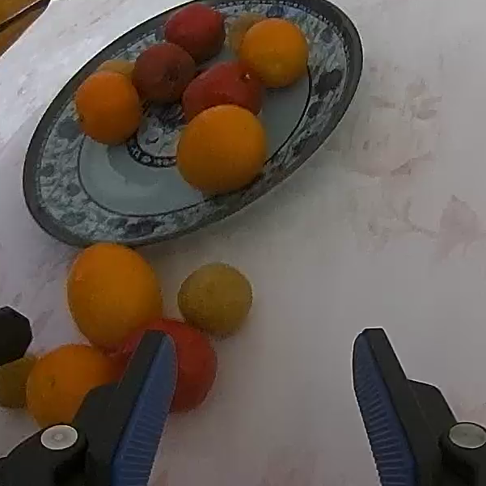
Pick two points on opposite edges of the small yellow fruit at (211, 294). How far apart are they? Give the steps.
Actual span ≈ 2.3 cm
Endpoints: (184, 281), (247, 313)
Span in the image = √((247 − 184)² + (313 − 281)²) = 71 px
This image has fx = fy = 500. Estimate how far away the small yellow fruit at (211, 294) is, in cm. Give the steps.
Depth = focal length × actual span ÷ span in the image = 500 × 2.3 ÷ 71 = 16.2 cm
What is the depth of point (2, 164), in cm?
28.3
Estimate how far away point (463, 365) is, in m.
0.134
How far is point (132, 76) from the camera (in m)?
0.244
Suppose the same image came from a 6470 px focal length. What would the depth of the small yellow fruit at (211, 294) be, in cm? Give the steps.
Depth = focal length × actual span ÷ span in the image = 6470 × 2.3 ÷ 71 = 209.6 cm
